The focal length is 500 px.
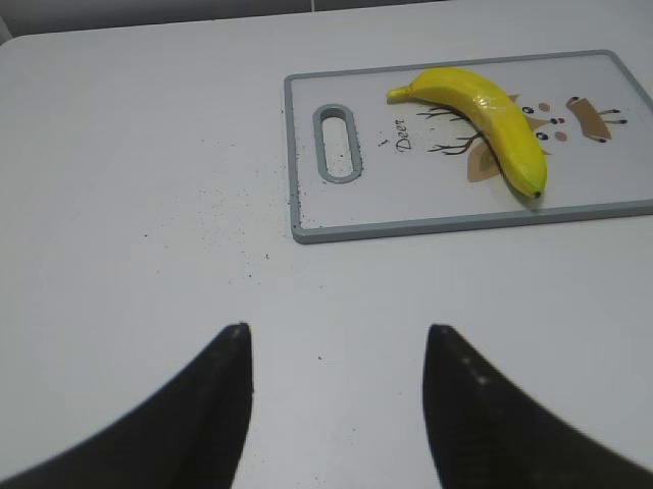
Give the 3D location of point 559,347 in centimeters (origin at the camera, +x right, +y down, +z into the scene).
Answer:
(15.4, 7.9, 33.6)

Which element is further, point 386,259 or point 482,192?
point 482,192

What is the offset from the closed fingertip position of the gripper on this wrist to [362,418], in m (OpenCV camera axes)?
(0.019, 0.085, 0.193)

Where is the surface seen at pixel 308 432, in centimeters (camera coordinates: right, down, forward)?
(-1.2, 12.5, 31.0)

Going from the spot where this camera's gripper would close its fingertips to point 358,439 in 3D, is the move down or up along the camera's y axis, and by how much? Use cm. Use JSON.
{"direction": "down", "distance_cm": 9.5}

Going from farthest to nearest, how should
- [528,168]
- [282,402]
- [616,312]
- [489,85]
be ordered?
[489,85]
[528,168]
[616,312]
[282,402]

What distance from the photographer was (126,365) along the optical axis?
0.345m

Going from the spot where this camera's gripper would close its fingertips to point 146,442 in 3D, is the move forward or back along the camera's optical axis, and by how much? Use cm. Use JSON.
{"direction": "back", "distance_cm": 4.9}

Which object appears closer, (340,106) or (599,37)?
(340,106)

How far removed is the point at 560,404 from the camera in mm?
312

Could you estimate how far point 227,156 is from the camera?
1.551 feet

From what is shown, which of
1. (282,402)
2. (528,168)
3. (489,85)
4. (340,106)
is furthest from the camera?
(340,106)

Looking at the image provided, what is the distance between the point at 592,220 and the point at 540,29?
0.281 metres

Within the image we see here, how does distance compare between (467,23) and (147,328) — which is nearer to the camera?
(147,328)

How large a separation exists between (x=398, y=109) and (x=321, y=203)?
0.139 metres

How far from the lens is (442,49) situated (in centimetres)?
56.0

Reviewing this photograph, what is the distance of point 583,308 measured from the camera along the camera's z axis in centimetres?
35.3

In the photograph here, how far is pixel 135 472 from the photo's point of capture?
0.207 feet

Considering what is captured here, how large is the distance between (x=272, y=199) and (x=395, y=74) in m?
0.202

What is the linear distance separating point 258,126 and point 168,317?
0.216 metres

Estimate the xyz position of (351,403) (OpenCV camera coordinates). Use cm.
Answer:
(1.4, 11.1, 31.9)

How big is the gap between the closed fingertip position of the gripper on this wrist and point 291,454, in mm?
211

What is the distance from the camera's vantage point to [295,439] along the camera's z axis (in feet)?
1.010

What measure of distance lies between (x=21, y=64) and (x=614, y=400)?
67.7 cm

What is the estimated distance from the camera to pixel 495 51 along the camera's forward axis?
551 millimetres

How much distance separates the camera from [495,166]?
43.5 cm

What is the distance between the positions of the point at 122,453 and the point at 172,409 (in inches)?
0.51
